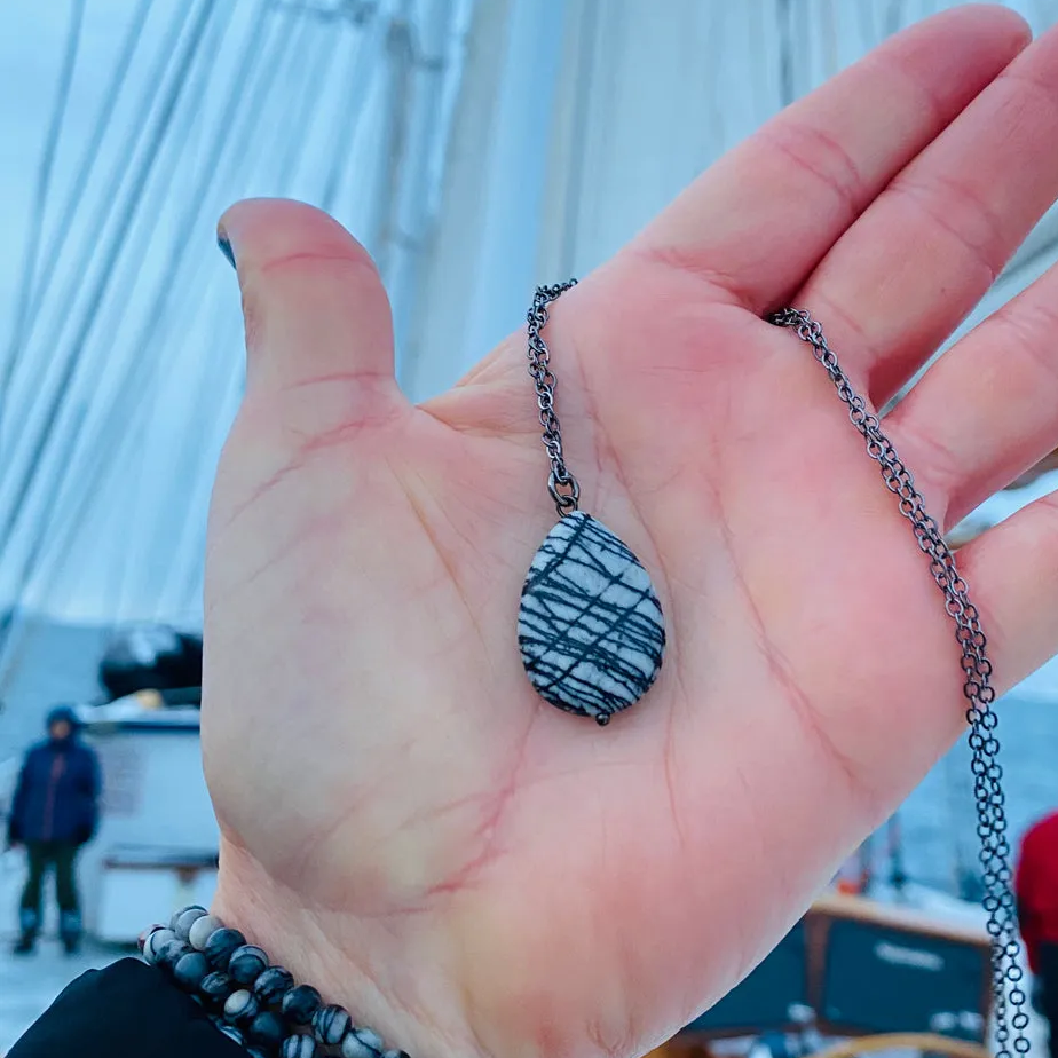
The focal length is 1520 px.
Find the depth of the black and white stone pendant at pixel (x=589, y=621). No need to be exact. 21 centimeters
depth check: pixel (x=250, y=466) beyond pixel (x=547, y=347)? True or false? false
Camera distance of pixel (x=922, y=562)? No need to be exact. 23 centimeters
What's the spatial distance between pixel (x=302, y=392) and the black and white stone pendant at pixel (x=589, y=621)? No need to be exact. 5 centimeters
distance from camera to pixel (x=302, y=392)? No need to be exact. 21 centimeters
